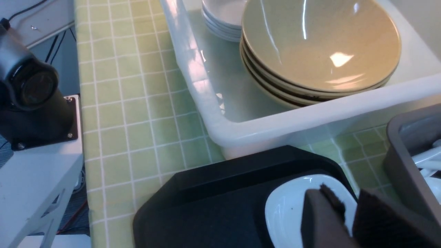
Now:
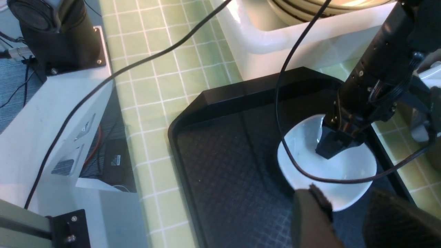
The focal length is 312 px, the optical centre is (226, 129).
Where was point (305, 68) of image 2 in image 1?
[290, 147]
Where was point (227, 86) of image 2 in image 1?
[205, 168]
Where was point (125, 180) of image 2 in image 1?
hidden
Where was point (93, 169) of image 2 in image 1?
[84, 220]
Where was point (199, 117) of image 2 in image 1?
[170, 203]
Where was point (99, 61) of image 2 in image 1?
[70, 135]
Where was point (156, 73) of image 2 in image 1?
[129, 148]
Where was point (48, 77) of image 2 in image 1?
[14, 152]
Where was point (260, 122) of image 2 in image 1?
[240, 207]
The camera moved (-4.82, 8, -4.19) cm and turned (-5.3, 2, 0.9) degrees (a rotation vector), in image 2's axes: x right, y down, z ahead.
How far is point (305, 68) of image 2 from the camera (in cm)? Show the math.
In image 1: (290, 147)
Lens distortion: small
With the camera's turn undone = (290, 147) rotated by (5.3, -2, -0.9) degrees = (279, 117)
Shift in y = 117 - 68 = 49 px
Pixels from centre = 117 - 129 = -12 px
Depth = (focal length * move down - pixels from centre * move ahead) / shift = (312 * 8 - (-12) * (-4.19)) / 49 = (2496 - 50.28) / 49 = 2445.72 / 49 = 49.9 cm
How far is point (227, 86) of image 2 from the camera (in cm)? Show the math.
In image 1: (205, 168)
Lens distortion: small
With the camera's turn undone = (205, 168) rotated by (5.3, -2, -0.9) degrees = (195, 139)
Shift in y = 139 - 86 = 53 px
Pixels from centre = 139 - 129 = 10 px
Depth = (focal length * move down - pixels from centre * move ahead) / shift = (312 * 8 - 10 * (-4.19)) / 53 = (2496 - (-41.9)) / 53 = 2537.9 / 53 = 47.9 cm
